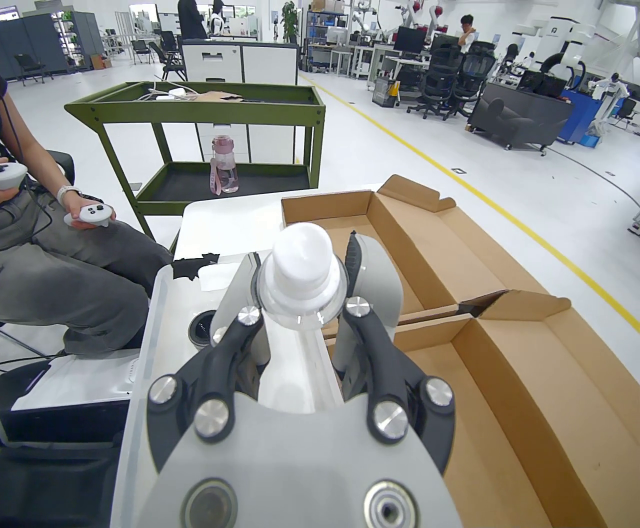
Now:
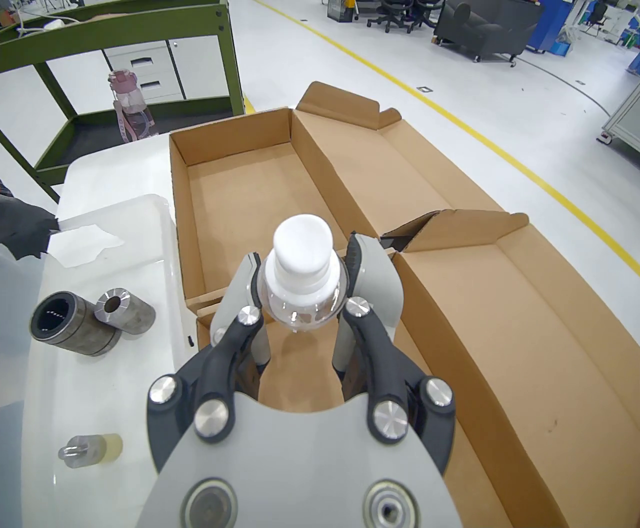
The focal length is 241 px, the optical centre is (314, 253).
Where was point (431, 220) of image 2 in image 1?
[501, 297]
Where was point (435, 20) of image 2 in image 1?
[469, 110]
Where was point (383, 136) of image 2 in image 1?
[440, 218]
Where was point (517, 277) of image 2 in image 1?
[563, 352]
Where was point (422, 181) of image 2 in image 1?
[477, 260]
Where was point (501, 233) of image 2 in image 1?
[549, 313]
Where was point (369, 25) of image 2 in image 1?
[408, 111]
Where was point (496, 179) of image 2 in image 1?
[529, 259]
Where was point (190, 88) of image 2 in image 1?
[255, 150]
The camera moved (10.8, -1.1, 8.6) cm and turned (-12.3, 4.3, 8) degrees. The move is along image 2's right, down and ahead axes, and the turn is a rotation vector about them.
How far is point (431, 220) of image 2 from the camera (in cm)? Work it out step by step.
Match in image 1: (501, 297)
Lens distortion: too large to triangulate
Estimated depth ≈ 23.9 cm
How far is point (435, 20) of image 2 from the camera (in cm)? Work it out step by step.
Match in image 1: (469, 110)
Lens distortion: too large to triangulate
Estimated depth ≈ 313.8 cm
